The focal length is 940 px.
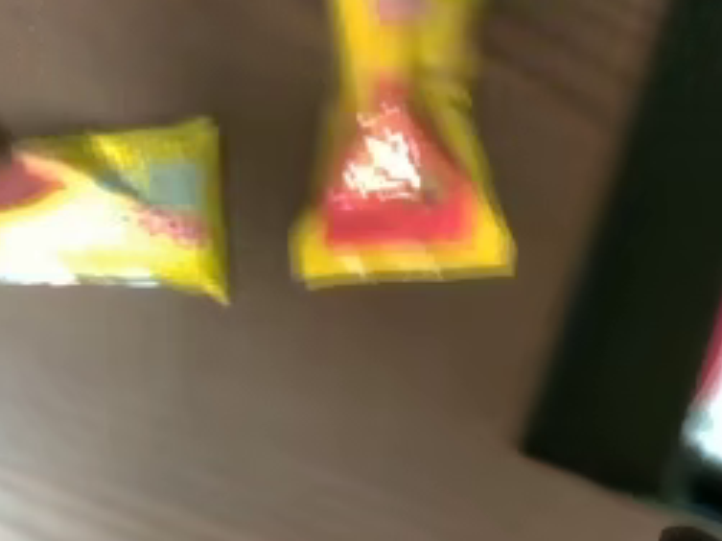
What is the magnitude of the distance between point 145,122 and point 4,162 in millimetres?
54

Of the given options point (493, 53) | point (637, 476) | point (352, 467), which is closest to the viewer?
point (637, 476)

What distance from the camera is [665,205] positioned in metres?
0.30

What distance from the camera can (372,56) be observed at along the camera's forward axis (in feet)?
0.94

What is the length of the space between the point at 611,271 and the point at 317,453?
0.356 feet

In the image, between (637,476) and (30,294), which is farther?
(30,294)

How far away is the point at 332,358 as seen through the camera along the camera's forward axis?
1.003ft

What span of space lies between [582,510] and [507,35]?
6.32 inches

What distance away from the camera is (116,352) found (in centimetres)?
28.7

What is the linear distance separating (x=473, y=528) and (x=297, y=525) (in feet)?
0.19

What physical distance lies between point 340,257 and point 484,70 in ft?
0.27

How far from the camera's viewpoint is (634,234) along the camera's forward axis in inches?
12.06

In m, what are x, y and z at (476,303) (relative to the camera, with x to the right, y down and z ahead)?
(0.036, 0.011, 0.320)

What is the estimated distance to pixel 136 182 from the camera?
0.872 feet

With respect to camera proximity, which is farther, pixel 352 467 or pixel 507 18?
pixel 507 18

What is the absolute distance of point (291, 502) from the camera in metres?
0.30

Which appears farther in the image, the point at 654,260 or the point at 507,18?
the point at 507,18

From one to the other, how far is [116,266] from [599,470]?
149 millimetres

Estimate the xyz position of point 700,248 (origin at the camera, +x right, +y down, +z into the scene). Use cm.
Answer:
(9.0, -0.6, 27.2)

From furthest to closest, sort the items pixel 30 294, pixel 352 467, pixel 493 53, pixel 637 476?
pixel 493 53 > pixel 352 467 > pixel 30 294 > pixel 637 476

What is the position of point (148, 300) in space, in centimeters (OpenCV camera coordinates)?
(-6.8, 1.0, 29.0)

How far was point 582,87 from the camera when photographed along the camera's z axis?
335mm

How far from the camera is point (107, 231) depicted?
0.27 meters
